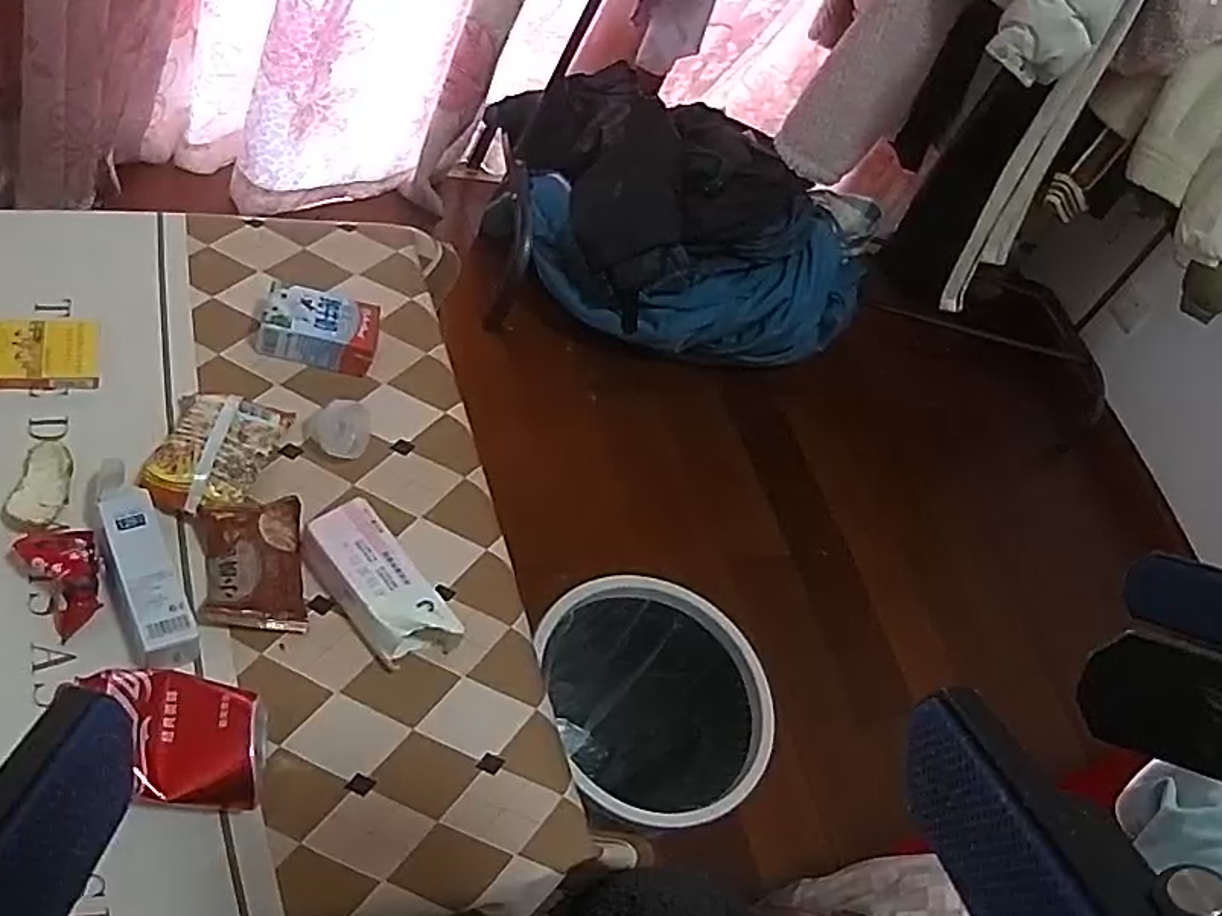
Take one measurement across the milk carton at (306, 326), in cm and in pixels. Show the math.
Actual span ≈ 8.6 cm
Edge pixels: (258, 320), (376, 337)
Apparent span = sqrt((376 - 258)^2 + (337 - 320)^2) = 119 px
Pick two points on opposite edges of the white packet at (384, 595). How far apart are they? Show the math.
Actual span ≈ 10.0 cm
Edge pixels: (320, 515), (424, 644)
Apparent span = sqrt((424 - 320)^2 + (644 - 515)^2) = 166 px
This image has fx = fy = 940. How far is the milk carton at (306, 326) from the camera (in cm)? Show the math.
Depth = focal length * actual span / apparent span = 940 * 8.6 / 119 = 67.9 cm
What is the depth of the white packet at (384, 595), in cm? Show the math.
Depth = focal length * actual span / apparent span = 940 * 10.0 / 166 = 56.6 cm
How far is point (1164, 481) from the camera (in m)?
1.685
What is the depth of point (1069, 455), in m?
1.739
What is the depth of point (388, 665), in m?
0.544
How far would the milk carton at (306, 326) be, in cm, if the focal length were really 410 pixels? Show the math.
Depth = focal length * actual span / apparent span = 410 * 8.6 / 119 = 29.6 cm
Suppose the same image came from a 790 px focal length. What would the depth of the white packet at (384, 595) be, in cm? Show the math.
Depth = focal length * actual span / apparent span = 790 * 10.0 / 166 = 47.6 cm
